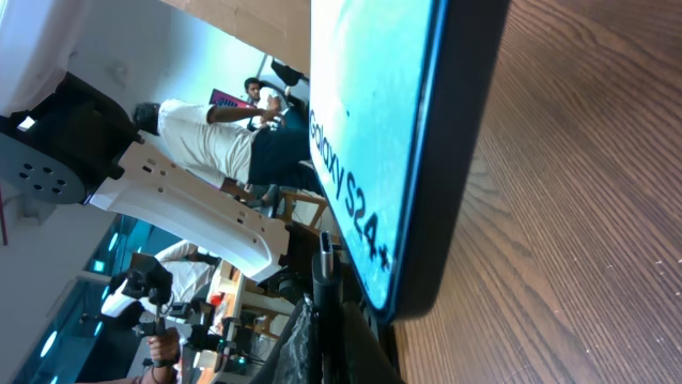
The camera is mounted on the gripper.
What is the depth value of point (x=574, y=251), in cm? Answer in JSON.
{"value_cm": 26.5}

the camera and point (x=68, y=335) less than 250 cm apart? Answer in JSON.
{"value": false}

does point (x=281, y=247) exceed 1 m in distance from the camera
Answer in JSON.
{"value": false}

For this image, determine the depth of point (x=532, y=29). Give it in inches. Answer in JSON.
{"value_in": 15.9}

